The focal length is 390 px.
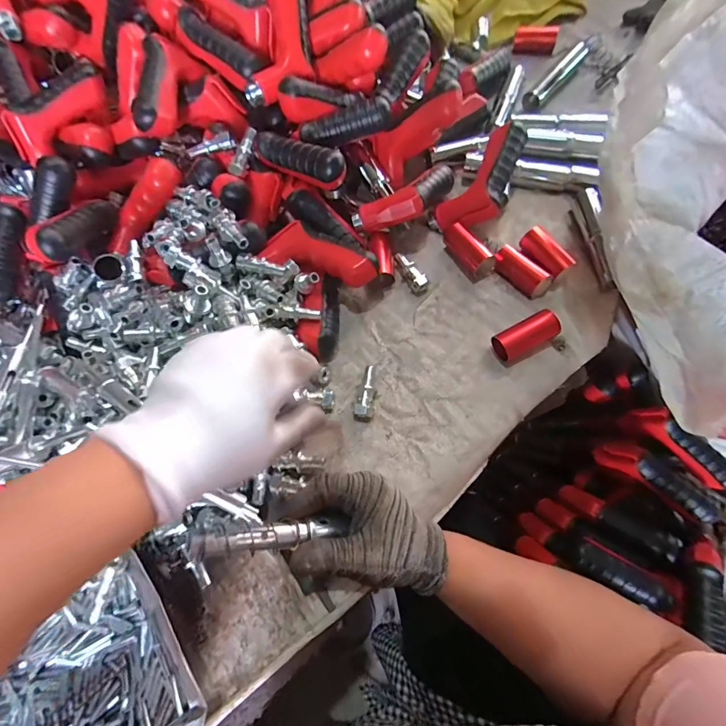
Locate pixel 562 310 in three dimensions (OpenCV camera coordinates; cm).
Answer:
(21.3, -5.6, 41.7)

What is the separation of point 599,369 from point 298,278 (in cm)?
44.8

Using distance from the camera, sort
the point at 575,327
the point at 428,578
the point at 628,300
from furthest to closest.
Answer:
the point at 575,327, the point at 628,300, the point at 428,578

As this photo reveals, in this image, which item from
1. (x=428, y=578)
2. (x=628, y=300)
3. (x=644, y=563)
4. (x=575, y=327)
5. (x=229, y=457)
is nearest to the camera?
(x=229, y=457)

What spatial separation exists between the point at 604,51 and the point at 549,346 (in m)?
0.499

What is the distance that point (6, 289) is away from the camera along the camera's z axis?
1.436 ft

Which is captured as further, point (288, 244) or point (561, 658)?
point (288, 244)

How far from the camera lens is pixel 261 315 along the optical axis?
38.9 centimetres

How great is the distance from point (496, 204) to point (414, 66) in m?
0.209

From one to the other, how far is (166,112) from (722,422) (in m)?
0.616

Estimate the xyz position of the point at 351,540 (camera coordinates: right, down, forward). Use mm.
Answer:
(-8, 127, 281)

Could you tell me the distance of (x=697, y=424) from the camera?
0.339 metres

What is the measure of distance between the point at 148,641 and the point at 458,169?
0.607 m

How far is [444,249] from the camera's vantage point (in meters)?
0.459

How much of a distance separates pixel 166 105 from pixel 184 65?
0.072 meters

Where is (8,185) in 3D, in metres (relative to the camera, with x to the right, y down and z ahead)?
(-0.454, -0.228, 0.500)

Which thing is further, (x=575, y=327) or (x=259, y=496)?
(x=575, y=327)

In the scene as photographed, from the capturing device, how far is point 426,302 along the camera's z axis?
44.0 centimetres

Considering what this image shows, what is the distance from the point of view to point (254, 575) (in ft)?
1.153

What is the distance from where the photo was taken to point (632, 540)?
1.559 feet

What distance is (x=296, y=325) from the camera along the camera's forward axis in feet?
1.357

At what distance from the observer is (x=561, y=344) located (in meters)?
0.400

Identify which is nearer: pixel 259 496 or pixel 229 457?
pixel 229 457
